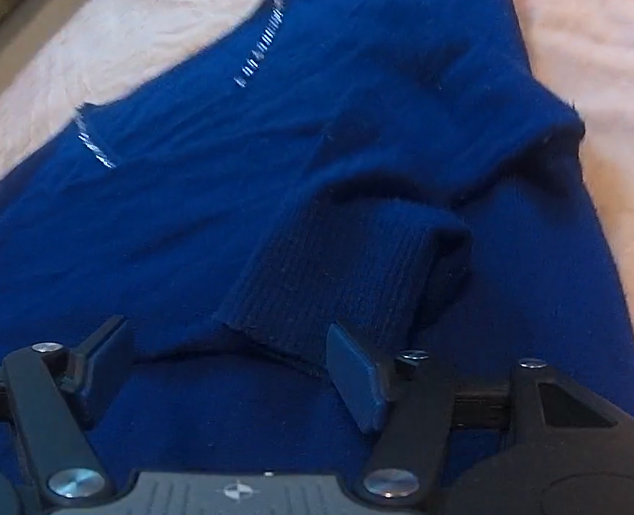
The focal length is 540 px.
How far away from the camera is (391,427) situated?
0.075m

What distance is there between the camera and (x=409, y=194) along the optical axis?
0.176 metres

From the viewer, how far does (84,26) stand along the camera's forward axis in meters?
0.550

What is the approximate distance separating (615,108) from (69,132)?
0.376 m

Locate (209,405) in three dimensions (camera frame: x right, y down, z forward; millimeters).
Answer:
(-38, 55, 190)

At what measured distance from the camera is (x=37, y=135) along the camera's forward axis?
0.431 meters

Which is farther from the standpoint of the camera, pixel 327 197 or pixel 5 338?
pixel 5 338

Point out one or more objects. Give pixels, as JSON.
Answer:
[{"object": "sweater", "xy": [315, 123]}]

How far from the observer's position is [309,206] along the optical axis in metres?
0.176

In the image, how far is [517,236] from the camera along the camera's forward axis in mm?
160

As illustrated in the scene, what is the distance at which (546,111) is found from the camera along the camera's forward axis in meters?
0.167

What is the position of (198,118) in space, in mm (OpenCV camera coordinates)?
(-67, -80, 294)

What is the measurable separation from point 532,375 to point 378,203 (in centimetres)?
9.5

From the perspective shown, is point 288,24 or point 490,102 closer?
point 490,102

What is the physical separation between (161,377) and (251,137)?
4.90 inches

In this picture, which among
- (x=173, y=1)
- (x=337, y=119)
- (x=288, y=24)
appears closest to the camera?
(x=337, y=119)

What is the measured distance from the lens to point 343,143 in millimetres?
197

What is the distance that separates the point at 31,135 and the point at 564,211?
0.457 meters
